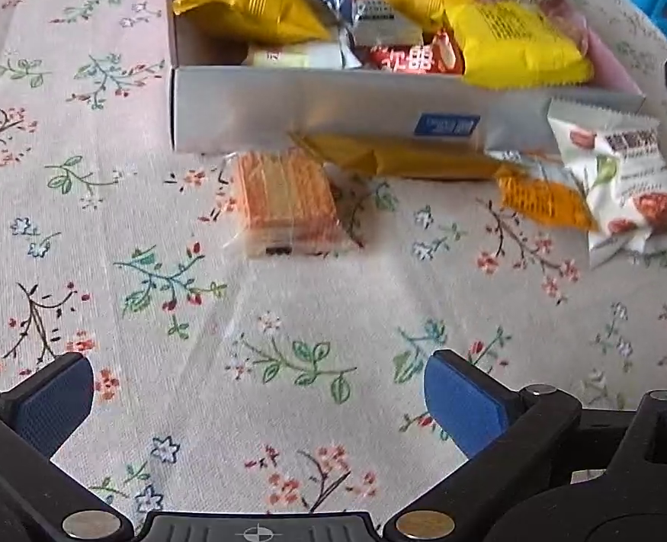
Which one's nearer, the spot at (110, 498) or the spot at (590, 97)?
Answer:
The spot at (110, 498)
Work out how far the spot at (169, 261) is from the camera's viewpoint.
Answer:
0.213 m
What's the range from the camera to the spot at (303, 360)?
Answer:
0.201 m
